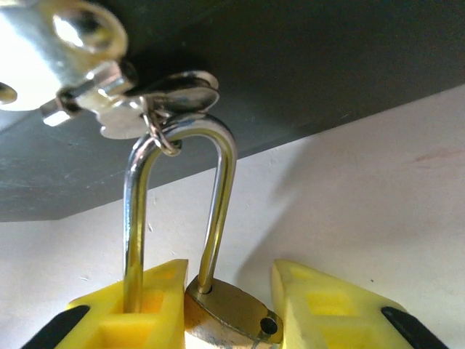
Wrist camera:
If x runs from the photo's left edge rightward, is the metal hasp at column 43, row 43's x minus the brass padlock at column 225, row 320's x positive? no
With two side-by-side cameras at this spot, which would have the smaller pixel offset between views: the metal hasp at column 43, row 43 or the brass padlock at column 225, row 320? the brass padlock
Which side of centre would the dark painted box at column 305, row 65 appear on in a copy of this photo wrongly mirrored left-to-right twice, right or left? right
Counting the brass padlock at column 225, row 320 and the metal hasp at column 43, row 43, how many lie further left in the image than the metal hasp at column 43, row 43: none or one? none
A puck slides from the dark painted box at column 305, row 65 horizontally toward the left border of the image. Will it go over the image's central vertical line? yes
